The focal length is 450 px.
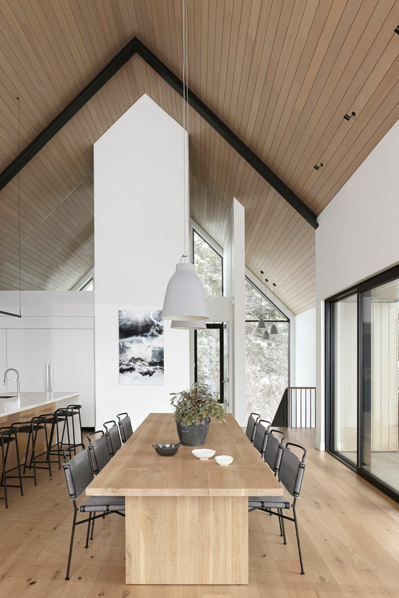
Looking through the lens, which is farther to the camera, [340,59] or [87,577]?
[340,59]

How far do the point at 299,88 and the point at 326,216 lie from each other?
195 centimetres

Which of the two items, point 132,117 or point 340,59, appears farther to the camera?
point 132,117

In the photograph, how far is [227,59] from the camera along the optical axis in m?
5.13

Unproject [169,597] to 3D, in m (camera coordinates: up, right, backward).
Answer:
(-1.69, -0.17, -2.55)

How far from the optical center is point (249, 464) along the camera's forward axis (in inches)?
114

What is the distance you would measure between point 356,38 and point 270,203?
150 inches

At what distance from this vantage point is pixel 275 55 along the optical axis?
14.6 ft

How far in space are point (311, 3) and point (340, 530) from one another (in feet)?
13.8

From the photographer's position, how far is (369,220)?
4.50m

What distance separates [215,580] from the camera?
2.71 meters

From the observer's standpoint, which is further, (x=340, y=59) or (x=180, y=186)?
(x=180, y=186)

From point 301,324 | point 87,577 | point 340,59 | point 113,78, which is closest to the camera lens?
point 87,577

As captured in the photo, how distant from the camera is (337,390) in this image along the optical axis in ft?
19.9

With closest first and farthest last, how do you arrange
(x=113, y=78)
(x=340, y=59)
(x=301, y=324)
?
(x=340, y=59) → (x=113, y=78) → (x=301, y=324)

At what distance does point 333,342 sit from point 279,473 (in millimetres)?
3312

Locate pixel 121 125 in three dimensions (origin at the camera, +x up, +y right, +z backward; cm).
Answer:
(297, -133, -774)

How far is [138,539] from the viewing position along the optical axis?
2709mm

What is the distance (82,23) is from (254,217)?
4.15 meters

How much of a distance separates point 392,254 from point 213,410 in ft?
6.84

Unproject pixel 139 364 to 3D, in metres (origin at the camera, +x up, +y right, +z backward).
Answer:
(-1.07, -0.99, -7.41)

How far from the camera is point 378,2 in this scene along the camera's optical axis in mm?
3129

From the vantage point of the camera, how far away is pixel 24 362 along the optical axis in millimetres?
8023
